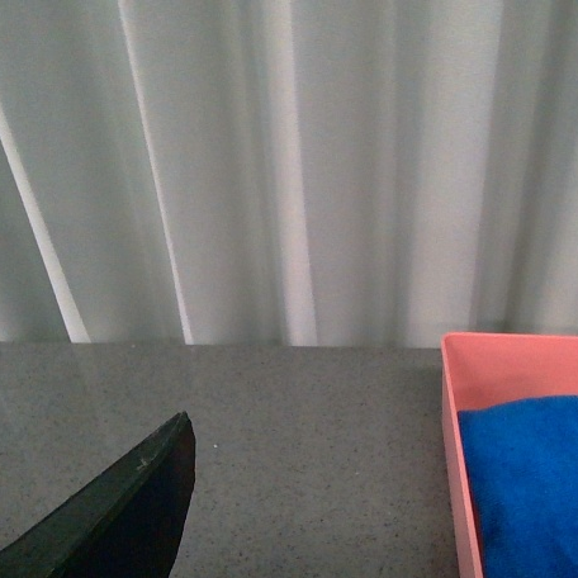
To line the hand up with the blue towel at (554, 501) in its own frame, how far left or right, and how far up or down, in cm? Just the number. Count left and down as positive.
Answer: (-13.2, 22.0)
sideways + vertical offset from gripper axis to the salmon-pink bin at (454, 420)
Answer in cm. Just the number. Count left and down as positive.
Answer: (-7.0, 20.0)
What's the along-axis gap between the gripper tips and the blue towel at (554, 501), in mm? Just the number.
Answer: 160
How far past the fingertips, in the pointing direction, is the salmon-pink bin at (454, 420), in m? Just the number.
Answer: 0.221
